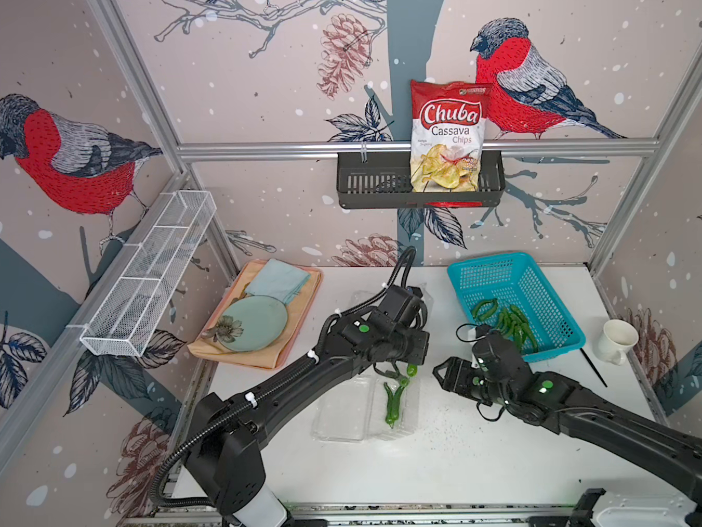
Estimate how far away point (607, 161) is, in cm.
98.6
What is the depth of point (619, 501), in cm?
60.8
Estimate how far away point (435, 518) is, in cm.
78.0
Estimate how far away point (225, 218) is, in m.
1.101
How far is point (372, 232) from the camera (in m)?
1.176
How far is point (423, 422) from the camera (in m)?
0.897
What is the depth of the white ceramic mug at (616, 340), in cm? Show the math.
Real size ≈ 11.1 cm
Opposite edges: (607, 360), (626, 321)
Apparent size = √((626 − 607)² + (360 − 321)²) = 43 px
Focal length ≈ 380 px
Depth = focal length × real size / apparent size = 380 × 11.1 / 43 = 98.1 cm
